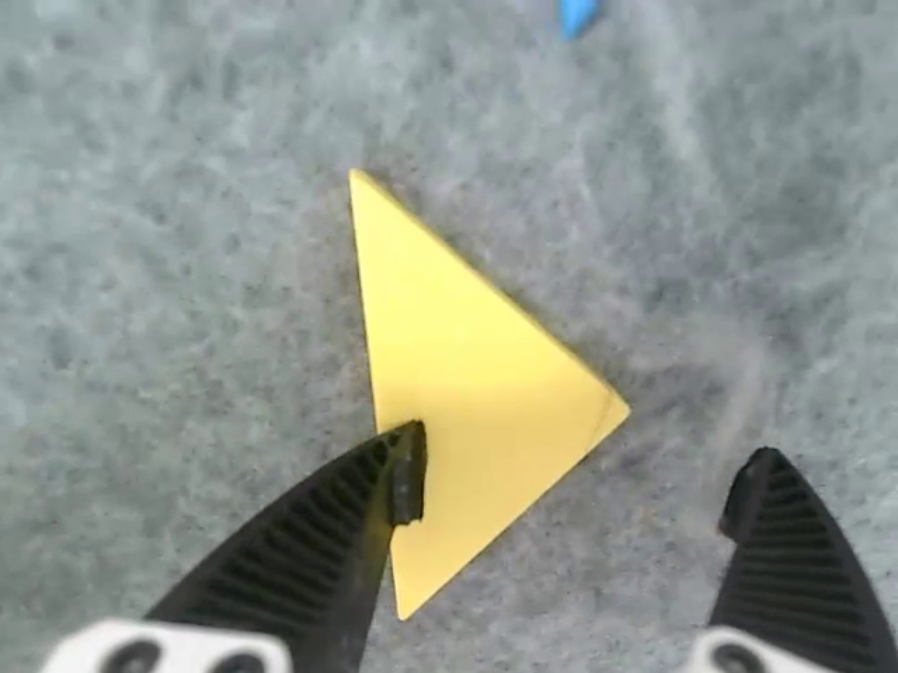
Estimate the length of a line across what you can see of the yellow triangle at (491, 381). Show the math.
Physical size ≈ 4.2 cm
Opposite edges: (374, 395), (589, 371)
Size in the image = √((589 − 374)² + (395 − 371)²) = 216 px
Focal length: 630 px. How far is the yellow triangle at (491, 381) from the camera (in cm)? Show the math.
Depth = focal length × physical size / size in the image = 630 × 4.2 / 216 = 12.2 cm
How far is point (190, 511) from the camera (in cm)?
12.9
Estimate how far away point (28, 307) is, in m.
0.108
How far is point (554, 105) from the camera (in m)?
0.106
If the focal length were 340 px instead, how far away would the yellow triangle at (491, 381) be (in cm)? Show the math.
Depth = focal length × physical size / size in the image = 340 × 4.2 / 216 = 6.6 cm
